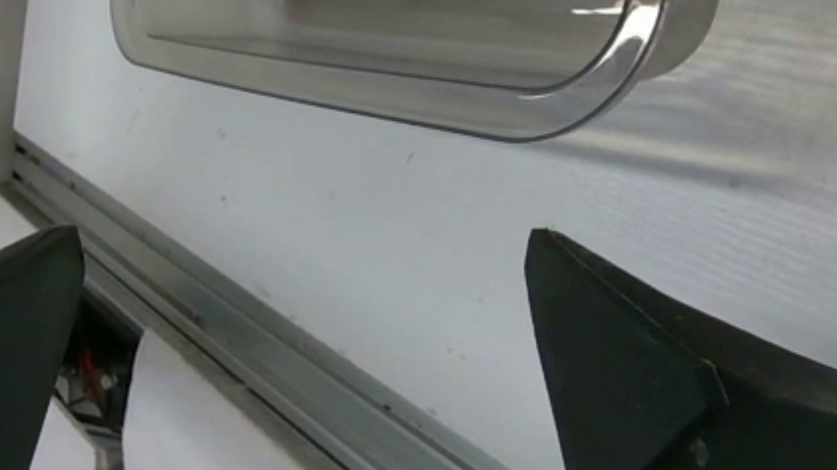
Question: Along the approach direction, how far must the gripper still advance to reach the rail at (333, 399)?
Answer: 7.7 cm

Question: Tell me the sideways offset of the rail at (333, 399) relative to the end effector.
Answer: right 0.7 cm

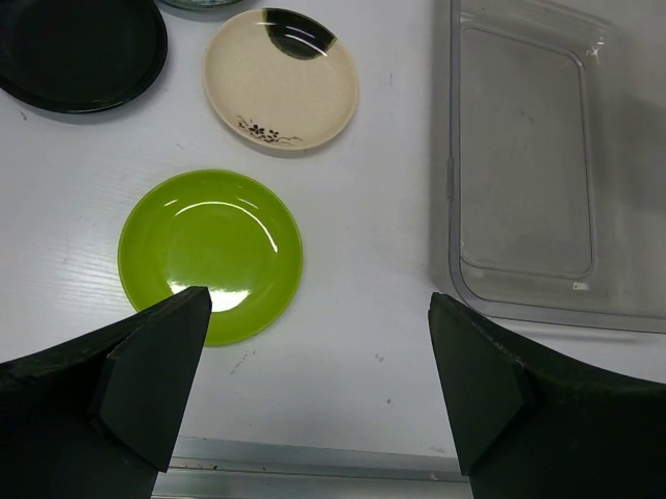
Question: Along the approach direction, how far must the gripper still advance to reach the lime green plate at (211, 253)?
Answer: 14.4 cm

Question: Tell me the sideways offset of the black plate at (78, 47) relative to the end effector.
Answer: left 22.1 cm

